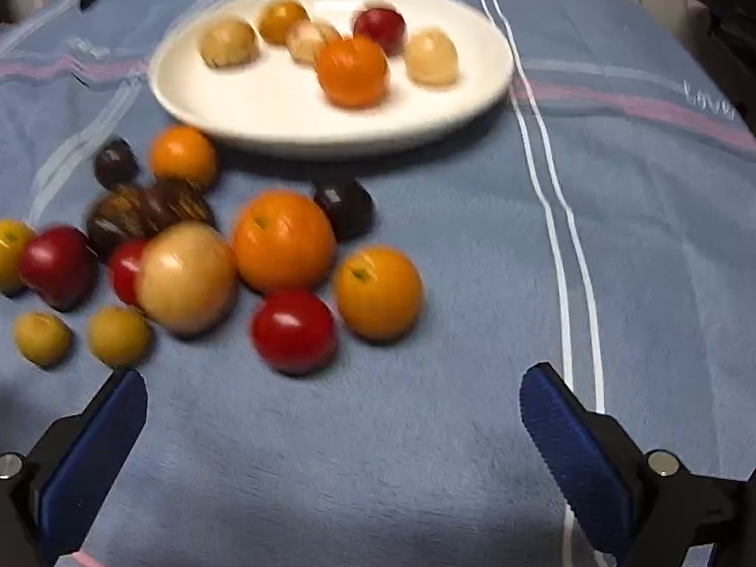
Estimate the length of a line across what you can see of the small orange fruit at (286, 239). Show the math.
Real span ≈ 4.2 cm
Endpoints: (231, 246), (333, 234)
Span in pixels = √((333 - 231)² + (246 - 234)²) = 103 px
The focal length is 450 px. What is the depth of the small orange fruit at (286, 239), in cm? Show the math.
Depth = focal length · real span / span in pixels = 450 · 4.2 / 103 = 18.3 cm
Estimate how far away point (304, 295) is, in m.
0.167
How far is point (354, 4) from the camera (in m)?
0.370
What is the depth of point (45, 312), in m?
0.176
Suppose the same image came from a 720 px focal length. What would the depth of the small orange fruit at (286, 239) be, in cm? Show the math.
Depth = focal length · real span / span in pixels = 720 · 4.2 / 103 = 29.4 cm
